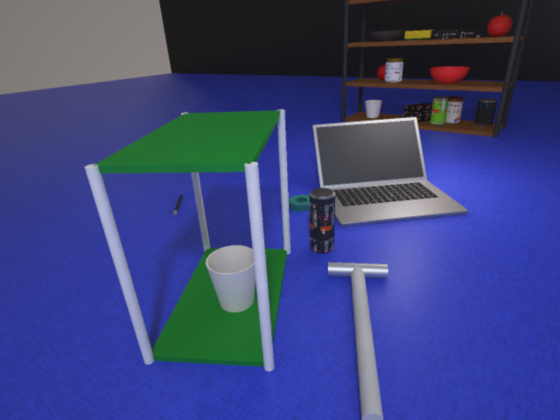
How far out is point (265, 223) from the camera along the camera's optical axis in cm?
89.0

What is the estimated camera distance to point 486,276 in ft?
2.163

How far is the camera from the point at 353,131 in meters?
1.073

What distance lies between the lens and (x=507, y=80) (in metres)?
1.377

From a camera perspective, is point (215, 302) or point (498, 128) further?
point (498, 128)

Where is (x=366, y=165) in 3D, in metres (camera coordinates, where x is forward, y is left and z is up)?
(1.059, -0.259, 0.133)

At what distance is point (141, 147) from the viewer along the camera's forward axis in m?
0.450

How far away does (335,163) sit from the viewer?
1054 millimetres

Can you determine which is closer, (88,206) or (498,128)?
(88,206)

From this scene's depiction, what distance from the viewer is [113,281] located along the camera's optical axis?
0.702 meters

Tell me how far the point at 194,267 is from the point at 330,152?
0.546 metres

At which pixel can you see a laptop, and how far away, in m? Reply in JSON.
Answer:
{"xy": [378, 173], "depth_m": 1.058}

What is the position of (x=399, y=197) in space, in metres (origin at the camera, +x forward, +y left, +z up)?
(0.960, -0.325, 0.035)

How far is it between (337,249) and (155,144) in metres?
0.453

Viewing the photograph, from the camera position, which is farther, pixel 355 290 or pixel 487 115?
pixel 487 115

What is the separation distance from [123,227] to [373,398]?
2.388 feet

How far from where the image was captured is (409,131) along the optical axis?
108.6 centimetres

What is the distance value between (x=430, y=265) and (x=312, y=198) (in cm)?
26.8

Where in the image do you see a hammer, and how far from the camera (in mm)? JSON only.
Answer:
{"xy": [363, 332], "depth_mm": 516}

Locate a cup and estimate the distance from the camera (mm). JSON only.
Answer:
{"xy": [236, 283], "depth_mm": 556}
